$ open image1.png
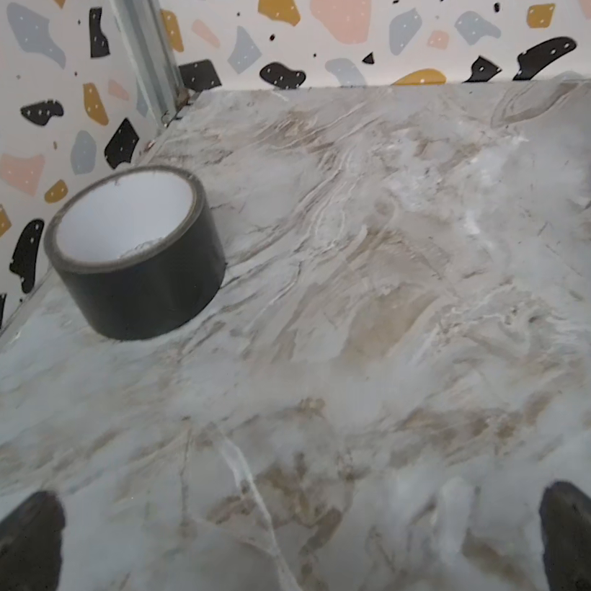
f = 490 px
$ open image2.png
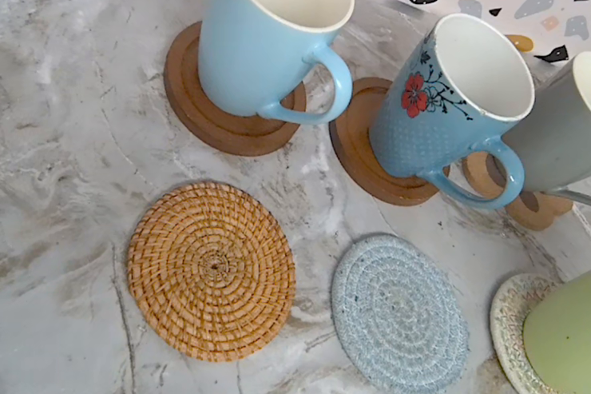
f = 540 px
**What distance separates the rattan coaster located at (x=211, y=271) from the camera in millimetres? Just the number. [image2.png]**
331

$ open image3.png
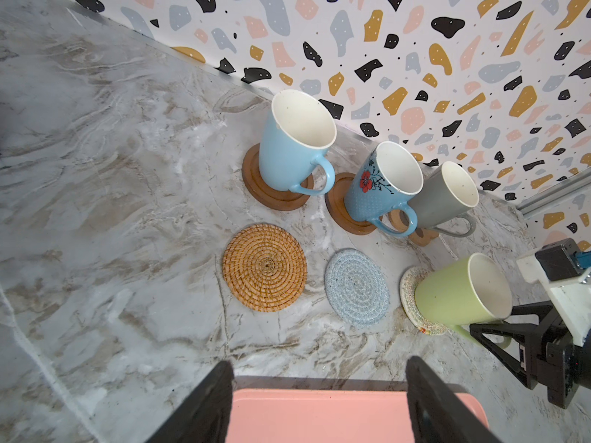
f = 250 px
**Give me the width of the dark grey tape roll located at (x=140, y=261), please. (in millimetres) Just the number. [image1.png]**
83

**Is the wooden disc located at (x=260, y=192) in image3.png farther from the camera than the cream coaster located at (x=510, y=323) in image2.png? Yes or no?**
no

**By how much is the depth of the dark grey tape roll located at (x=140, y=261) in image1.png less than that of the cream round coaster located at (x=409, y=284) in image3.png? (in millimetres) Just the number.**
159

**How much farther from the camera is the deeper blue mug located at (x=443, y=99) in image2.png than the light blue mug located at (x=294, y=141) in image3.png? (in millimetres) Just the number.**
71

